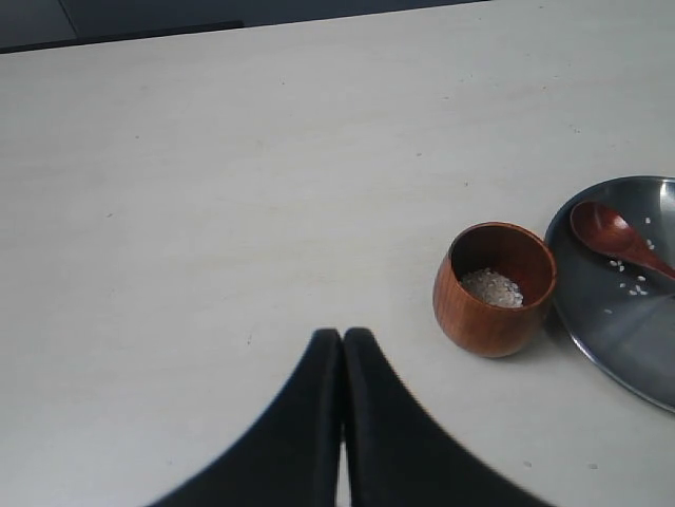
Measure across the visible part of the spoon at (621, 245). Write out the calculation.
Actual size ≈ 3.0 cm
Edges: (611, 257), (636, 231)
Size in pixels = √((636 - 611)² + (257 - 231)²) = 36 px
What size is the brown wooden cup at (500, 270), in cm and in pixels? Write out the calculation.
Actual size ≈ 9.1 cm
Edges: (465, 349), (521, 227)
Size in pixels = √((521 - 465)² + (349 - 227)²) = 134 px
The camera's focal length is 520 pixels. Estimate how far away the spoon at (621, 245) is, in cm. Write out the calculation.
Depth = focal length · actual size / size in pixels = 520 · 3.0 / 36 = 43.3 cm
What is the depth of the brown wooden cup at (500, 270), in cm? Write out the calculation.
Depth = focal length · actual size / size in pixels = 520 · 9.1 / 134 = 35.3 cm
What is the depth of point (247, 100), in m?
0.549
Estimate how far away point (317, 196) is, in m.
0.471
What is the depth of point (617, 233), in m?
0.421
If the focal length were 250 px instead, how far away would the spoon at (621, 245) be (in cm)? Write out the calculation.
Depth = focal length · actual size / size in pixels = 250 · 3.0 / 36 = 20.8 cm
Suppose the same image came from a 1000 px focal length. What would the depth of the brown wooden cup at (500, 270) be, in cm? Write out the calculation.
Depth = focal length · actual size / size in pixels = 1000 · 9.1 / 134 = 67.9 cm
